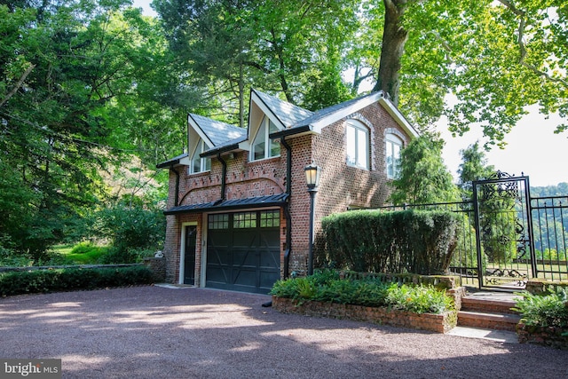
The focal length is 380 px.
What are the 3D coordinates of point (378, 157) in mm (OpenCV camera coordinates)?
(3579, -1210, 14219)

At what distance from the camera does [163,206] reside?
869 inches

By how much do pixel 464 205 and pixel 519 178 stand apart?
4.95 meters

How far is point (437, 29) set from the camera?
56.9 feet

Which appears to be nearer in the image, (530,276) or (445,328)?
(445,328)

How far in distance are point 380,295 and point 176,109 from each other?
19.6 meters

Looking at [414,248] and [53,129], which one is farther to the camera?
[53,129]

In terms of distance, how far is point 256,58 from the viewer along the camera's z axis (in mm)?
24047

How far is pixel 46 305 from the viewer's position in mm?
9977

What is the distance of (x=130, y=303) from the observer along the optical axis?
10383 mm

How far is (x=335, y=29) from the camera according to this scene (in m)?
22.5

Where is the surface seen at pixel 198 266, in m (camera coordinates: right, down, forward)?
(-3.32, 2.99, 14.54)

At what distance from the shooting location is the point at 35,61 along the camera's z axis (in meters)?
18.3

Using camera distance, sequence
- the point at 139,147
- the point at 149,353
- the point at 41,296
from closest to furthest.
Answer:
the point at 149,353 → the point at 41,296 → the point at 139,147

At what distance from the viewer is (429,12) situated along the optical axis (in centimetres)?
1619

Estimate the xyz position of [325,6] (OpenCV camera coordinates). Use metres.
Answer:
(2.24, -9.93, 20.39)

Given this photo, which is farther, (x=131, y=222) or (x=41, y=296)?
(x=131, y=222)

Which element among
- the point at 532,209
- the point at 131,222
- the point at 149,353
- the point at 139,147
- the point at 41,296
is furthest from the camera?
the point at 139,147

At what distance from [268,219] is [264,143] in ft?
8.70

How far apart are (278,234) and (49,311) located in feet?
21.1

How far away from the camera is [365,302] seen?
783 cm

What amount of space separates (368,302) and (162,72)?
20.4 meters

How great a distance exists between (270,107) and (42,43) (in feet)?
41.7
